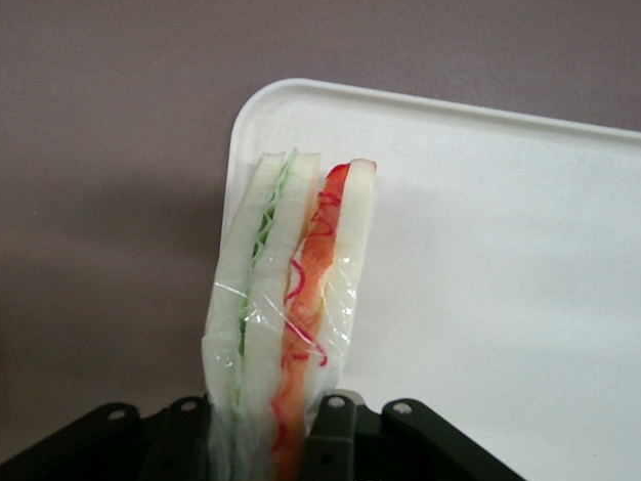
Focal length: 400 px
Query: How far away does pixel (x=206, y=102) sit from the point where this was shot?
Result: I'd estimate 217 millimetres.
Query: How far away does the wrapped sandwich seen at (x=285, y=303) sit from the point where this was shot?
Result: I'd estimate 121 millimetres.
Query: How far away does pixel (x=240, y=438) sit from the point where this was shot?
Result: I'd estimate 108 millimetres.
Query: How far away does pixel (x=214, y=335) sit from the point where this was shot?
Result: I'd estimate 121 millimetres.
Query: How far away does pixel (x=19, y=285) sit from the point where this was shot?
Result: I'd estimate 235 millimetres.
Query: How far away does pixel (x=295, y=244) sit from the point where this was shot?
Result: I'd estimate 134 millimetres.
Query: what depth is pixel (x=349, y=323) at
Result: 128 millimetres from the camera.
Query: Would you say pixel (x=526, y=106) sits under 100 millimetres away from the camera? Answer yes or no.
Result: no
